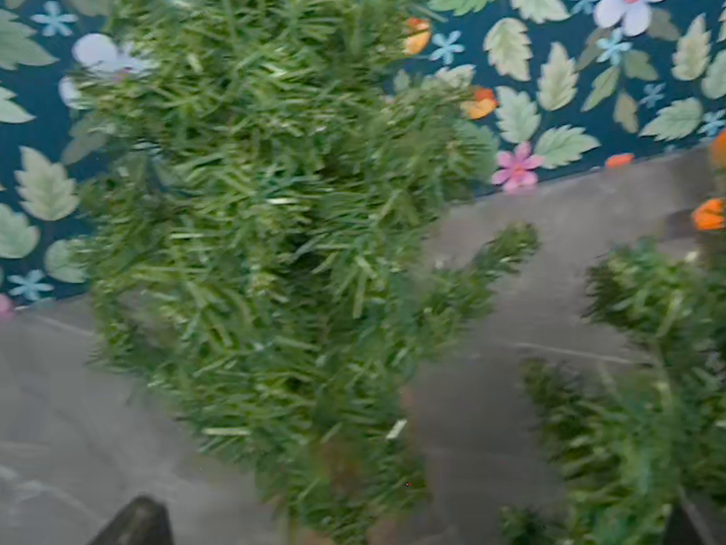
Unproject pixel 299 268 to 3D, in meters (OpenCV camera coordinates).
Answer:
(-0.027, -0.004, 0.301)

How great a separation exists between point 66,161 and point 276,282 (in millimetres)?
424

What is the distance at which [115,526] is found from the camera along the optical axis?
3.57 inches

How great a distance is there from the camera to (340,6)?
0.26 m

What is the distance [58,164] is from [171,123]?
0.39 metres

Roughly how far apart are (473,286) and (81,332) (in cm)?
41.2

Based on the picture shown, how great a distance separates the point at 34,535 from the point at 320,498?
0.25 m

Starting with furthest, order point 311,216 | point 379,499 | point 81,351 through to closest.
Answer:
point 81,351 → point 379,499 → point 311,216

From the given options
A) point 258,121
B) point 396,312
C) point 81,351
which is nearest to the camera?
point 258,121

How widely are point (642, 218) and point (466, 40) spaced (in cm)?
24.6

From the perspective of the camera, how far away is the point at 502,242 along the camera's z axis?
35.1 cm

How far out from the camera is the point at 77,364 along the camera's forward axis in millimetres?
595

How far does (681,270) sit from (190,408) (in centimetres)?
23.1

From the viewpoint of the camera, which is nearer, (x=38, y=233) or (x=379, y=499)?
(x=379, y=499)

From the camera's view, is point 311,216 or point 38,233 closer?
point 311,216

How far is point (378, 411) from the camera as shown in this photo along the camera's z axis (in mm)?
337

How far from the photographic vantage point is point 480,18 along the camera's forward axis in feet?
1.97

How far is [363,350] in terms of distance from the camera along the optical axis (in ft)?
1.06

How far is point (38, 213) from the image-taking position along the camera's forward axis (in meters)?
0.63

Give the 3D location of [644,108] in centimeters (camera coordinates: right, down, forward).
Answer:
(32.0, -17.3, 70.3)

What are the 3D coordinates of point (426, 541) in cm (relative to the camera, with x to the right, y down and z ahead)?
(4.3, 15.4, 44.8)

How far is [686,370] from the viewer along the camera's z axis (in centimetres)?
19.7
